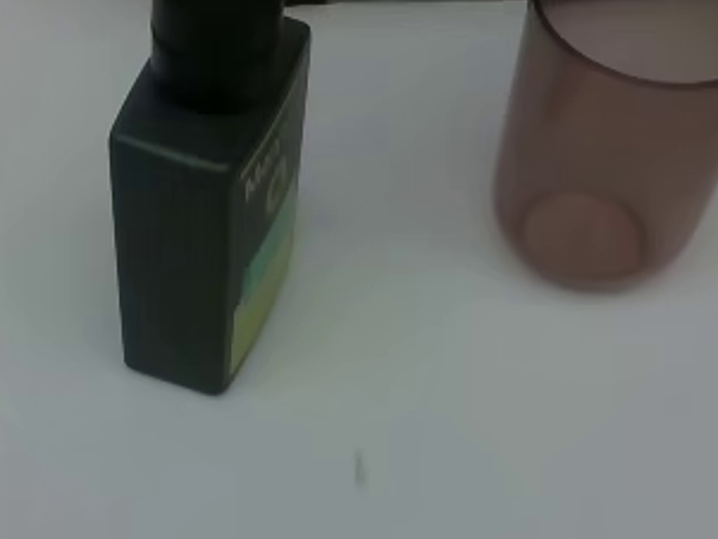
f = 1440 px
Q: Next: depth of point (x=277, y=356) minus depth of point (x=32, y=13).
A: -8.9 cm.
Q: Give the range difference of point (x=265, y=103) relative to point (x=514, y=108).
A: -7.7 cm.
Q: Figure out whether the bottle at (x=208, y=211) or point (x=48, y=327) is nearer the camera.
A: The bottle at (x=208, y=211).
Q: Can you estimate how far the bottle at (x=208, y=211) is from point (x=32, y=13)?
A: 20.6 cm.
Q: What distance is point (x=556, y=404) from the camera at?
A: 43.0 cm.
